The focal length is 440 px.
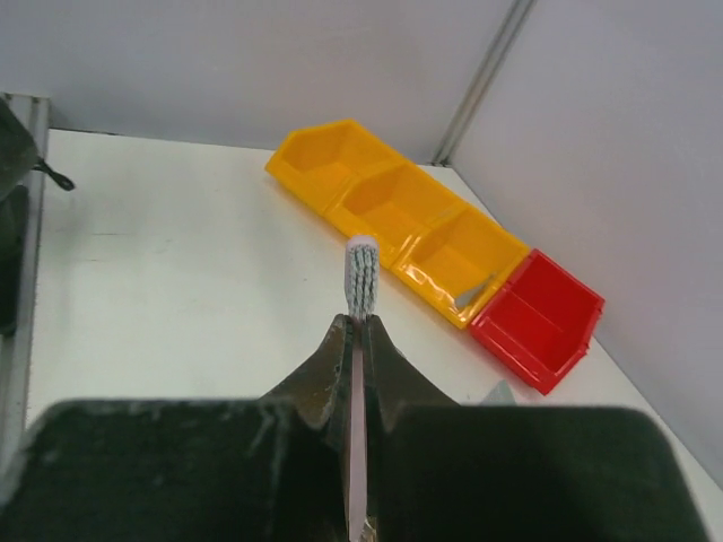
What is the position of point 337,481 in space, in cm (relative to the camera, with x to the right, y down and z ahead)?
(-0.3, 2.7, 5.7)

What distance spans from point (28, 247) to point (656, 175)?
0.778 meters

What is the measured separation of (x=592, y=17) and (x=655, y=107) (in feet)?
0.615

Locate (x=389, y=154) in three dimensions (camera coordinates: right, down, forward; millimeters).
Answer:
(41, -189, 691)

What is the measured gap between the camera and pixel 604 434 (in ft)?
0.108

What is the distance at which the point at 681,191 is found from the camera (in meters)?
0.590

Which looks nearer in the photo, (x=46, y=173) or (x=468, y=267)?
(x=46, y=173)

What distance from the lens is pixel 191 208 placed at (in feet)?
1.832

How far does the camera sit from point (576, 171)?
2.355 ft

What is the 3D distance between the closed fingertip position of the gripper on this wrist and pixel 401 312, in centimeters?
41.4

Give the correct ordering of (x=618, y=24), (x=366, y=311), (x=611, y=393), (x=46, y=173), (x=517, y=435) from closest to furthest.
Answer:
(x=517, y=435) < (x=366, y=311) < (x=46, y=173) < (x=611, y=393) < (x=618, y=24)

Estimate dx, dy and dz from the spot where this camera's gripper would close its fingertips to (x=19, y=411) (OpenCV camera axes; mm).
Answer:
(-262, 88, 184)

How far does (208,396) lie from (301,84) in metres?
0.559

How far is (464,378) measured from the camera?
517 mm

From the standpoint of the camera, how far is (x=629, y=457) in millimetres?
32

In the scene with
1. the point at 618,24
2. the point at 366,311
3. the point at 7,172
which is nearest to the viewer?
the point at 366,311

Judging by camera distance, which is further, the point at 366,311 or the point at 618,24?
the point at 618,24

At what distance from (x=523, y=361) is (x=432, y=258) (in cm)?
21.2

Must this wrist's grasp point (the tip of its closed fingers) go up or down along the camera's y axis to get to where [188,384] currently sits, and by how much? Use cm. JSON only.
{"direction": "down", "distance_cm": 8.2}

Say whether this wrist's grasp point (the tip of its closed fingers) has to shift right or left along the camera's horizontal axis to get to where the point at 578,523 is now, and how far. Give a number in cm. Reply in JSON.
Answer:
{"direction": "right", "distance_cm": 1.6}

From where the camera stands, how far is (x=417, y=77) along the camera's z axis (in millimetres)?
818

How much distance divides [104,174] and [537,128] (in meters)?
0.688

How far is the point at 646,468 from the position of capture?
0.103 ft

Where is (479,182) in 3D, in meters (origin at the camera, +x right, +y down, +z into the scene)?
(0.240, -0.190, 0.907)

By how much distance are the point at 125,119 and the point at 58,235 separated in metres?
0.300

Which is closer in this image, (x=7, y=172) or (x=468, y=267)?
(x=7, y=172)

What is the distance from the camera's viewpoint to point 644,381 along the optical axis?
0.645 meters
